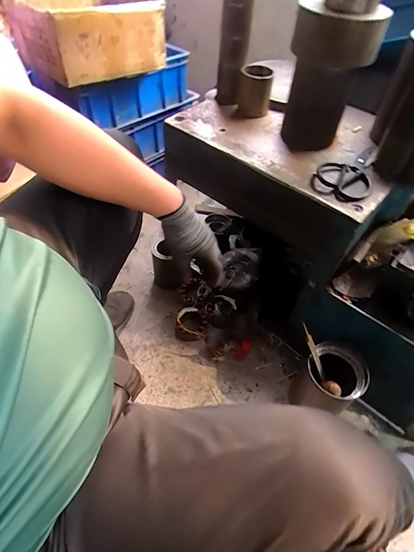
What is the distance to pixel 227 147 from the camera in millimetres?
674

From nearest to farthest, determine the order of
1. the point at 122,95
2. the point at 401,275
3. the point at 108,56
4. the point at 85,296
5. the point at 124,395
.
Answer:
the point at 85,296 < the point at 124,395 < the point at 401,275 < the point at 108,56 < the point at 122,95

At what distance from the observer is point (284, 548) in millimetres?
288

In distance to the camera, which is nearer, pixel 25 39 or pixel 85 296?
pixel 85 296

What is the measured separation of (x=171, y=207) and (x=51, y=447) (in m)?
0.363

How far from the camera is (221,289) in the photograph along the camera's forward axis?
2.998ft

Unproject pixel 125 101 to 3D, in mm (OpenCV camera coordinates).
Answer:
(-232, -496, 971)

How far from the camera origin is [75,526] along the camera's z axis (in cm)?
31.0

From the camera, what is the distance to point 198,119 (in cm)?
73.7

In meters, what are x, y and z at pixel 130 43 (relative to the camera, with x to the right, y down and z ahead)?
(-0.180, -0.547, 0.806)

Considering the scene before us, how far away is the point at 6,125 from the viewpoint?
42.0 cm

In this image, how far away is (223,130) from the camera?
0.709 meters

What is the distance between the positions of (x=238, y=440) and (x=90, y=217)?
1.337ft

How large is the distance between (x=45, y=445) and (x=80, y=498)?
0.095m

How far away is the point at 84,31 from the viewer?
744 millimetres

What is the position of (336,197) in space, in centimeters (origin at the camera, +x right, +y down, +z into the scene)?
(22.5, -13.6, 59.5)

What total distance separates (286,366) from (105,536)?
24.52 inches

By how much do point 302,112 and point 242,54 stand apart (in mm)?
197

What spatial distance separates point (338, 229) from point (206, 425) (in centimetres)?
41.2

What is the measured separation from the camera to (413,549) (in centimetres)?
63.8

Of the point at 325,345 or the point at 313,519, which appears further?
the point at 325,345

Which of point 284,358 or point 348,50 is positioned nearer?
point 348,50

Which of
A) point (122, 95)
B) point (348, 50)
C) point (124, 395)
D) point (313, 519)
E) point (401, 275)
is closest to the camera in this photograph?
point (313, 519)
